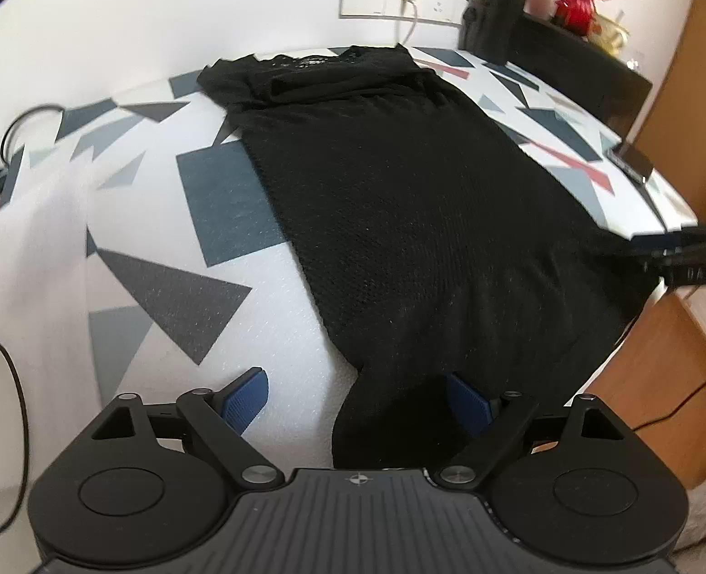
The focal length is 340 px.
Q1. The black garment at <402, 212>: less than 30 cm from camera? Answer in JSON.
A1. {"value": true}

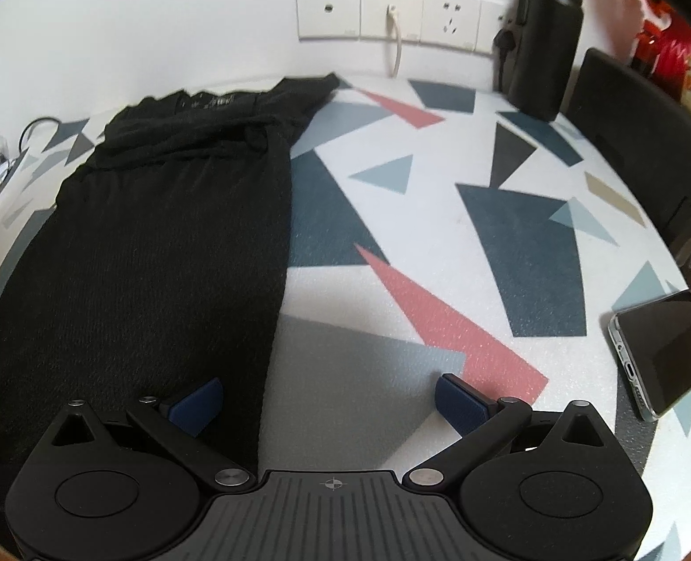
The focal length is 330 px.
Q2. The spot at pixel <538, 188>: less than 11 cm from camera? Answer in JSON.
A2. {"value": false}

